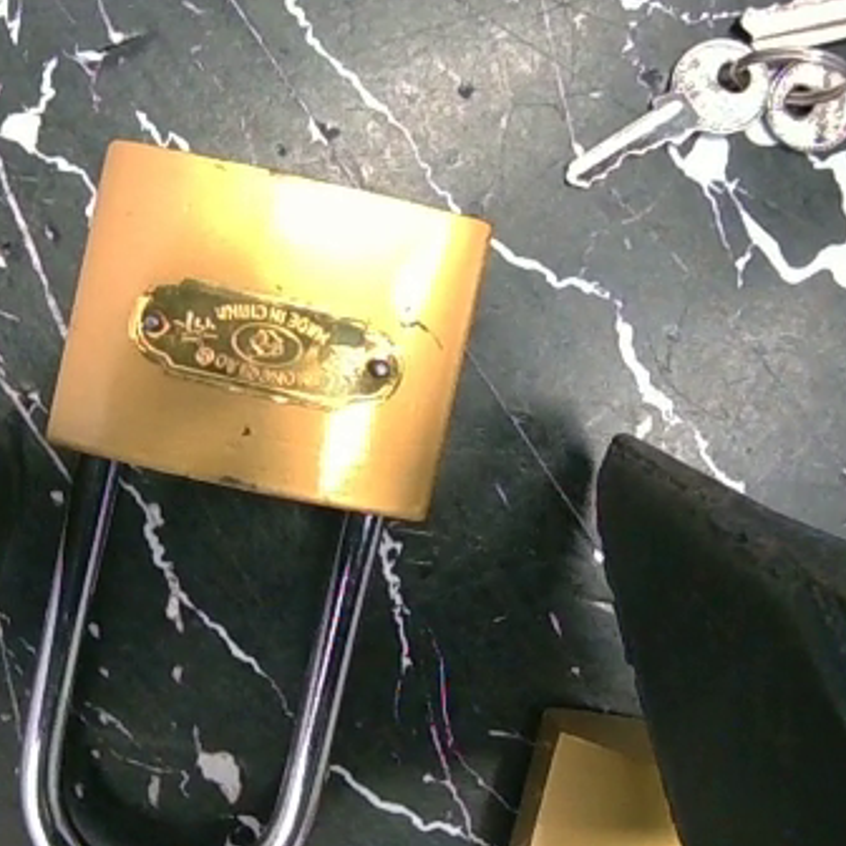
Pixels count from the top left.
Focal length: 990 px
Q1. If this photo were mirrored side-to-side, on which side of centre would the thin silvery key at (708, 99) be: right or left?
A1. left

Q2. If this shot were printed on clear film and looked at from the back, would the thin silvery key at (708, 99) appear on the left or right of the brass padlock at (270, 323)?
A2. left

Q3. Would you be wrong to say the brass padlock at (270, 323) is in neither the centre nor the right of the picture?
A3. no

